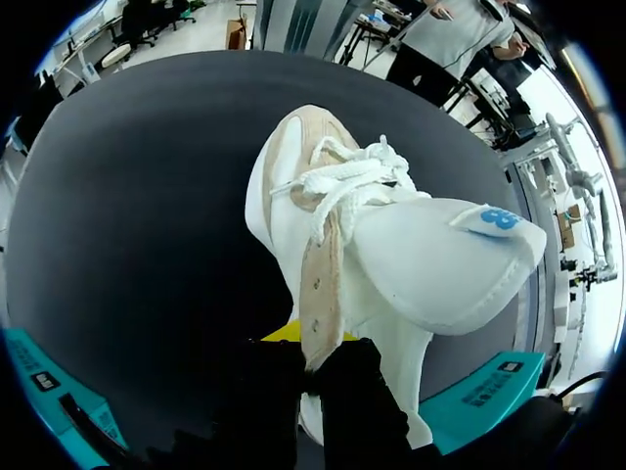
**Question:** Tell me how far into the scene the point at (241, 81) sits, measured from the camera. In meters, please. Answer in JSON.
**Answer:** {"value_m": 0.26}

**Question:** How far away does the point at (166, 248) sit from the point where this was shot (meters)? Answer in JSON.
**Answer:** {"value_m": 0.18}

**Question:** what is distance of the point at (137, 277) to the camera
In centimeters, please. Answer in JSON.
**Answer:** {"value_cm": 17}

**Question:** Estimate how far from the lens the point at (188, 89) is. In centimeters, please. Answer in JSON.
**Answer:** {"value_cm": 23}

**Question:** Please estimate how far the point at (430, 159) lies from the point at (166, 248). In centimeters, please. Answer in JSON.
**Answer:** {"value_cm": 44}

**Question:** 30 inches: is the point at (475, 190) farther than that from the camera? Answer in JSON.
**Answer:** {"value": false}

